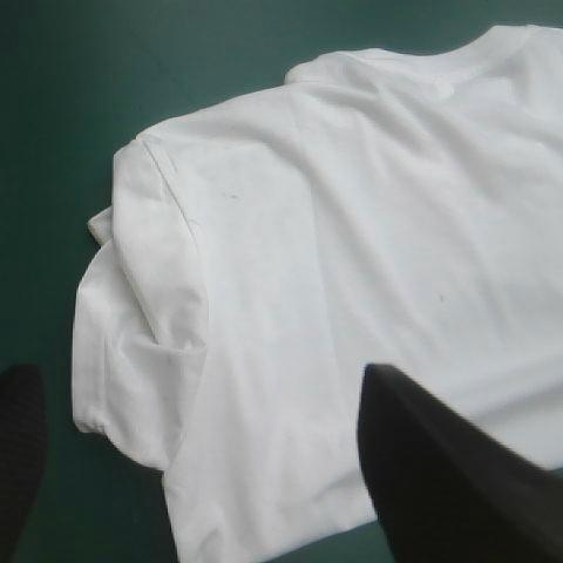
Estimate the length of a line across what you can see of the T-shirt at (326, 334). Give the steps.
Actual size ~ 32.9 cm
Endpoints: (326, 54), (326, 536)
Apparent size = 536 - 54 = 482 px
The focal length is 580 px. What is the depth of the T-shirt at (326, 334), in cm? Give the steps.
Depth = focal length * actual size / apparent size = 580 * 32.9 / 482 = 39.6 cm
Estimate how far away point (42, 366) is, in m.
0.368
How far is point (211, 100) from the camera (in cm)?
42.5
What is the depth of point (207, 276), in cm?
37.4
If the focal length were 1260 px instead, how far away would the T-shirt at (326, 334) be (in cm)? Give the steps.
Depth = focal length * actual size / apparent size = 1260 * 32.9 / 482 = 86.0 cm
